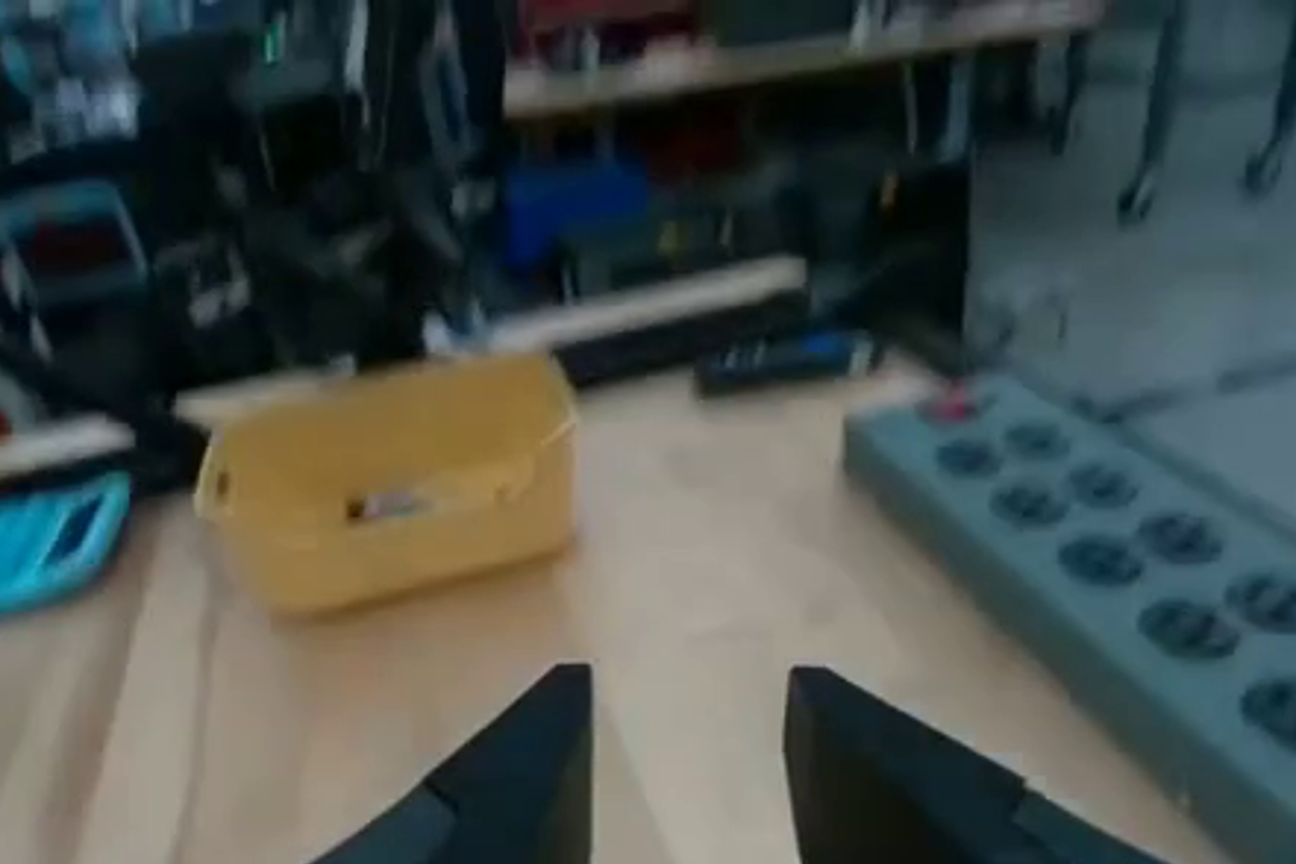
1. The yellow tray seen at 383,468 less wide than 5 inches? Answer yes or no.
no
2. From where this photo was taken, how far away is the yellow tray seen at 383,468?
0.60 meters
